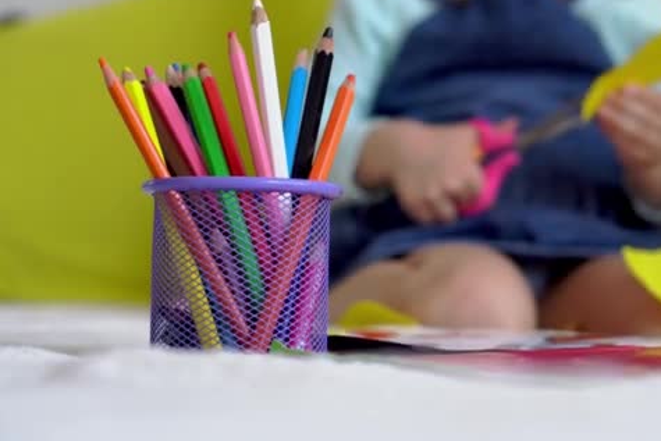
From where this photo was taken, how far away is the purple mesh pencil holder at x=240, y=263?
29.5 in

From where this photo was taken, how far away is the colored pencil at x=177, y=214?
29.6 in

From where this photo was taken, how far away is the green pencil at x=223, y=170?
30.2 in

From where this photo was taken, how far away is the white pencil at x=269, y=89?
29.9 in

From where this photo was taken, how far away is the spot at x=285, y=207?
29.7 in

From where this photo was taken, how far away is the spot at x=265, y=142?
30.2 in

